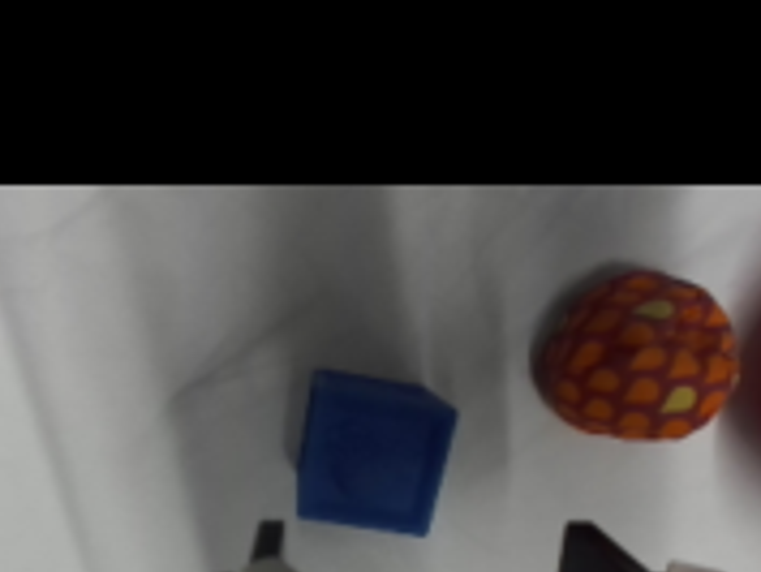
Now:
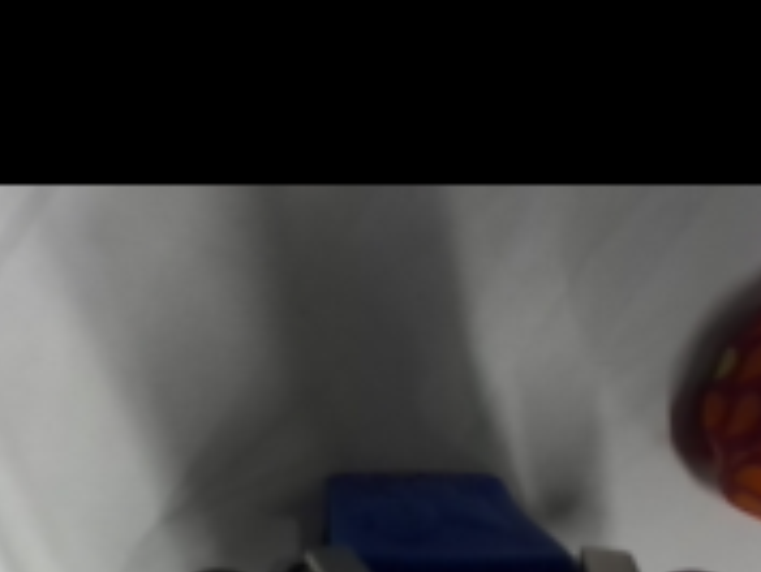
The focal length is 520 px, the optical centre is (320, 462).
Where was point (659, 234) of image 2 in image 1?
[528, 237]
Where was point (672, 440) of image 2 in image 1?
[529, 374]
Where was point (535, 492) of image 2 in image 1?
[439, 398]
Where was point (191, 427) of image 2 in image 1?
[217, 322]
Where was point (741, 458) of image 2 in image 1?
[557, 377]
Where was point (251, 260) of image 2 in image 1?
[273, 215]
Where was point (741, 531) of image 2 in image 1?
[570, 443]
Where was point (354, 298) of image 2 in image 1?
[336, 250]
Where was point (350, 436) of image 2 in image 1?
[322, 343]
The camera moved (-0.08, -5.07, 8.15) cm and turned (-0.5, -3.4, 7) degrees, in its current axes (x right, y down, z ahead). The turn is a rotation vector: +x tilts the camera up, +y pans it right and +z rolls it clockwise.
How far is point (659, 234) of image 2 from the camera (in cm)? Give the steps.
Match in image 1: (528, 237)
Lens distortion: small
Corrected for the turn = (528, 237) rotated by (0.5, 3.4, -7) degrees = (535, 200)
Shift in x = 535 - 659 = -124 px
Pixels from centre = 535 - 320 = 215 px
Depth = (focal length * move right - pixels from centre * move ahead) / shift = (520 * (-0.08) - 215 * 8.15) / (-124) = (-41.6 - 1752.25) / (-124) = -1793.85 / (-124) = 14.5 cm
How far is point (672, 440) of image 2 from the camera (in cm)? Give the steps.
Match in image 1: (529, 374)
Lens distortion: small
Corrected for the turn = (529, 374) rotated by (0.5, 3.4, -7) degrees = (553, 340)
Shift in x = 553 - 672 = -119 px
Pixels from centre = 553 - 320 = 233 px
Depth = (focal length * move right - pixels from centre * move ahead) / shift = (520 * (-0.08) - 233 * 8.15) / (-119) = (-41.6 - 1898.95) / (-119) = -1940.55 / (-119) = 16.3 cm
